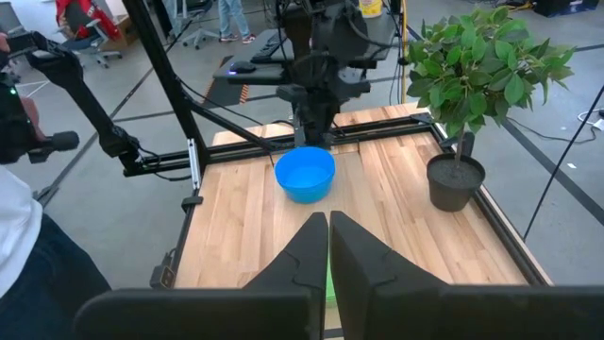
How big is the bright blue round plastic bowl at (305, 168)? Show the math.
True span ≈ 11.5 cm
Edge pixels: (276, 174), (333, 174)
Span in pixels = 333 - 276 = 57 px
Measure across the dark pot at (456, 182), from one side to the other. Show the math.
True span ≈ 10.4 cm
Edge pixels: (455, 165), (455, 211)
Span in pixels = 211 - 165 = 46 px
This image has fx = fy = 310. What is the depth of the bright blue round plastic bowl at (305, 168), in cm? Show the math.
Distance = focal length · true span / span in pixels = 310 · 11.5 / 57 = 62.5 cm
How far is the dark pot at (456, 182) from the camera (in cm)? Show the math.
Distance = focal length · true span / span in pixels = 310 · 10.4 / 46 = 70.1 cm
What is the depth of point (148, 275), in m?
1.70
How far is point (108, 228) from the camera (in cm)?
201.9
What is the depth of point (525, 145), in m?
2.02
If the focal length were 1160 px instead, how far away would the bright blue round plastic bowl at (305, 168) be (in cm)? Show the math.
Distance = focal length · true span / span in pixels = 1160 · 11.5 / 57 = 234.0 cm
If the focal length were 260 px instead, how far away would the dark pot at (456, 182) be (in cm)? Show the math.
Distance = focal length · true span / span in pixels = 260 · 10.4 / 46 = 58.8 cm
